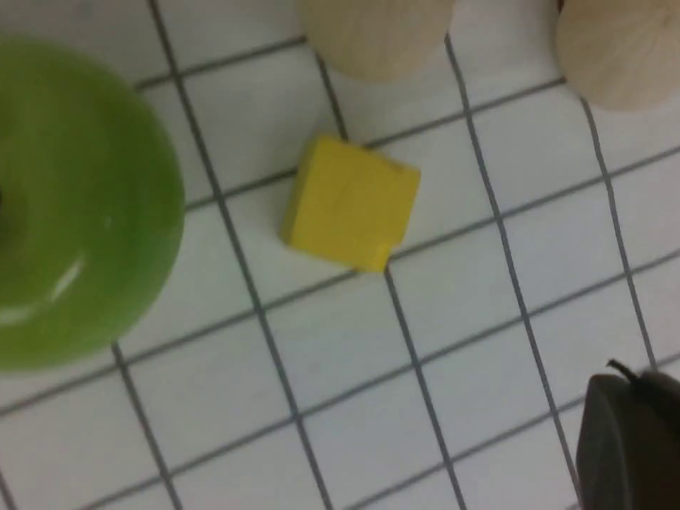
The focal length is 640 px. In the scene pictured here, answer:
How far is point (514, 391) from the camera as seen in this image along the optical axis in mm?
248

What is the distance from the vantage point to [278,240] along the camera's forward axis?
8.98 inches

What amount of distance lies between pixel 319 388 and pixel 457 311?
2.34 inches

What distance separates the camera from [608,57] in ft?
0.745

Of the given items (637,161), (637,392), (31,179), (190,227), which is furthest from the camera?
(637,161)

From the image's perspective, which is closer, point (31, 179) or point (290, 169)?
point (31, 179)

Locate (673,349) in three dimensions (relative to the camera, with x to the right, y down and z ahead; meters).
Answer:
(0.139, 0.040, 0.260)

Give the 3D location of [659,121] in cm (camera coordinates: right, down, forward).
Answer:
(12.9, -5.4, 25.4)

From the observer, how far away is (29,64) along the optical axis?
15.3 centimetres

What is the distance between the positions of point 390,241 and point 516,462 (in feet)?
0.367

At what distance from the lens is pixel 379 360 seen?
0.237 meters

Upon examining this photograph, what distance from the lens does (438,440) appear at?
0.243 metres

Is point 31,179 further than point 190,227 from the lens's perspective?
No

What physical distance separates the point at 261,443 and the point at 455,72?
15.3 centimetres

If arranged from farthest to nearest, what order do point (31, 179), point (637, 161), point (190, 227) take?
point (637, 161)
point (190, 227)
point (31, 179)

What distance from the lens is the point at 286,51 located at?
225 millimetres

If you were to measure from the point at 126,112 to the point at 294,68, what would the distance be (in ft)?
0.269

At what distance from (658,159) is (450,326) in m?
0.111

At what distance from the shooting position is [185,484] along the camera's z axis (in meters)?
0.226

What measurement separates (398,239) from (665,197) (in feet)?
0.420

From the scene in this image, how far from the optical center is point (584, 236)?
0.250 metres

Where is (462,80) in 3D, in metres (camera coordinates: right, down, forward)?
(0.046, -0.065, 0.238)
